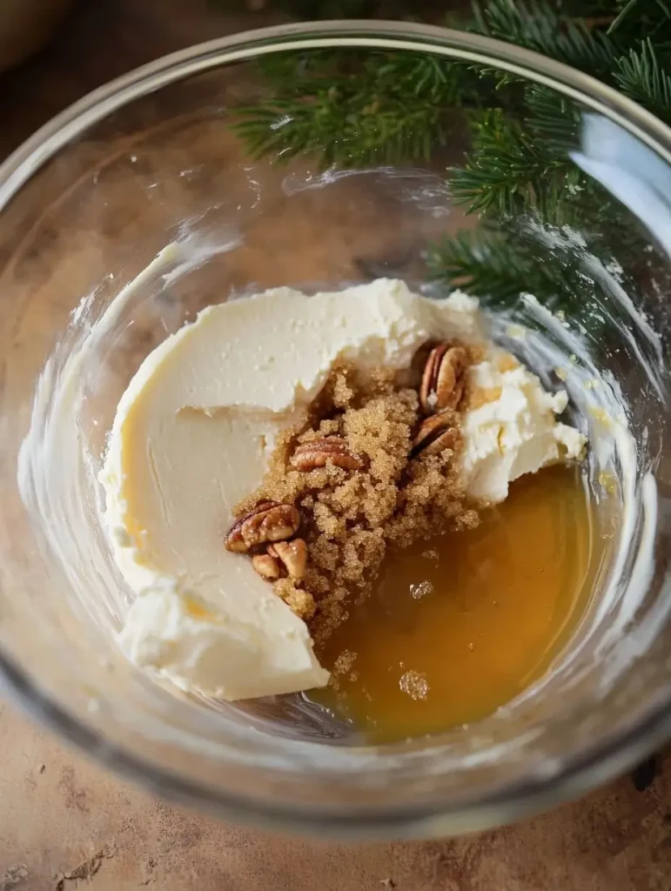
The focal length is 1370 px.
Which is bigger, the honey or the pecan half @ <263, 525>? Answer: honey
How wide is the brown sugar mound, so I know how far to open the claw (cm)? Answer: 7.3
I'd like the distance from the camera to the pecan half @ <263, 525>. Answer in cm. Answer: 46.8
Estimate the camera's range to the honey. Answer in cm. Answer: 48.3
